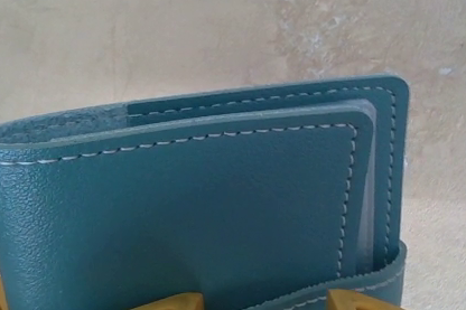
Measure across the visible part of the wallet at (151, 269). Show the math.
Real size ≈ 8.4 cm
Opposite edges: (3, 284), (402, 244)
Size in pixels = √((402 - 3)² + (284 - 244)²) = 401 px
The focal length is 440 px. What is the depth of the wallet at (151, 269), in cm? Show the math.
Depth = focal length × real size / size in pixels = 440 × 8.4 / 401 = 9.2 cm
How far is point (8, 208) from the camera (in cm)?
7.1
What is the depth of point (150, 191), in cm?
7.8
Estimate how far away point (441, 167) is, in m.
0.210
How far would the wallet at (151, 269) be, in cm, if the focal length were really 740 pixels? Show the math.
Depth = focal length × real size / size in pixels = 740 × 8.4 / 401 = 15.5 cm
